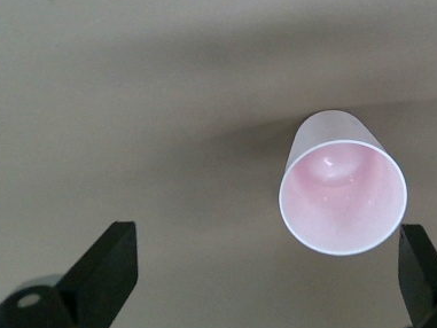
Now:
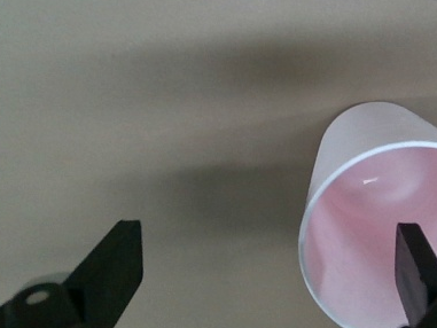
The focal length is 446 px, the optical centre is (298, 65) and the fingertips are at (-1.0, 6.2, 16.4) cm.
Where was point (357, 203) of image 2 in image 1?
[320, 177]
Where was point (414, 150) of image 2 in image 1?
[355, 145]
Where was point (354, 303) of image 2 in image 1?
[316, 234]
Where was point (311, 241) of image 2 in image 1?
[288, 199]
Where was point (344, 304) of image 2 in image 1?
[310, 234]
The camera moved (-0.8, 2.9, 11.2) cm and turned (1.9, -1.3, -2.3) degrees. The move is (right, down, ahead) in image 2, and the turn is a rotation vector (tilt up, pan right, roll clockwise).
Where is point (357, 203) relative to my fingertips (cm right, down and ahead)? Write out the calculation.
Match in image 1: (320, 177)
Lens distortion: small
With the camera's turn undone = (320, 177) rotated by (-1.9, 1.3, 2.3) degrees = (326, 194)
Parallax in x = 326 − 357 = -31 px
Pixels from centre = 326 − 298 = 28 px
Depth = (focal length × move right − pixels from centre × move ahead) ÷ parallax = (446 × (-0.8) − 28 × 11.2) ÷ (-31) = (-356.8 − 313.6) ÷ (-31) = -670.4 ÷ (-31) = 21.6 cm
Right of the camera = (x − centre x) × depth ÷ focal length = (357 − 298) × 21.6 ÷ 446 = 2.9 cm
Down from the camera = (y − centre y) × depth ÷ focal length = (203 − 65) × 21.6 ÷ 446 = 6.7 cm
From the fingertips = (right, down, depth) − fingertips = (2.9, 6.7, 21.6) − (-1.0, 6.2, 16.4) = (3.9, 0.5, 5.2) cm
Between the fingers? no
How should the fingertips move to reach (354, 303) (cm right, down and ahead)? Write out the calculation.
Match in image 1: (316, 234)
Lens distortion: small
With the camera's turn undone = (316, 234) rotated by (-1.9, 1.3, 2.3) degrees = (319, 252)
Parallax in y = 252 − 303 = -51 px
Pixels from centre = 252 − 65 = 187 px
Depth = (focal length × move down − pixels from centre × move ahead) ÷ parallax = (446 × 2.9 − 187 × 11.2) ÷ (-51) = (1293.4 − 2094.4) ÷ (-51) = -801 ÷ (-51) = 15.7 cm
Right of the camera = (x − centre x) × depth ÷ focal length = (354 − 298) × 15.7 ÷ 446 = 2.0 cm
Down from the camera = (y − centre y) × depth ÷ focal length = (303 − 65) × 15.7 ÷ 446 = 8.4 cm
From the fingertips = (right, down, depth) − fingertips = (2.0, 8.4, 15.7) − (-1.0, 6.2, 16.4) = (3.0, 2.2, -0.7) cm
Between the fingers? no
